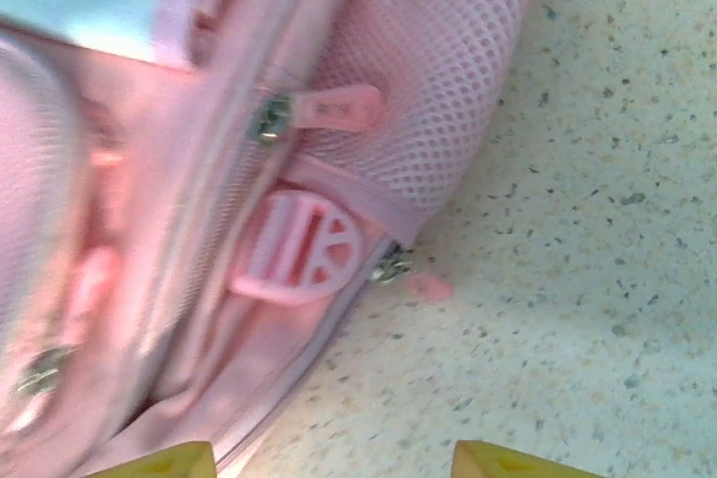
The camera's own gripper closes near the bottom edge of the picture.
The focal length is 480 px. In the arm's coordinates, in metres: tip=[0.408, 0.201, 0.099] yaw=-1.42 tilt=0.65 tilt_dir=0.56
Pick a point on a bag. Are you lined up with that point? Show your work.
Bag: at (179, 175)
Going straight down, the gripper lands at: (401, 410)
Offset right in the picture ≈ -0.047 m
Offset up in the picture ≈ 0.069 m
Picture right, in the arm's axes = (cos(yaw), sin(yaw)) = (cos(-1.42), sin(-1.42)) = (0.150, -0.989)
Picture up, in the arm's axes = (-sin(yaw), cos(yaw)) = (0.989, 0.150)
Move = offset right × picture right + offset up × picture up = -0.047 × (0.150, -0.989) + 0.069 × (0.989, 0.150) = (0.061, 0.057) m
Goal = tip + move = (0.408, 0.201) + (0.061, 0.057) = (0.469, 0.258) m
Length of the move = √(0.061² + 0.057²) = 0.083 m
Lined up (within 0.02 m)? 0.083 ≥ 0.02, so no
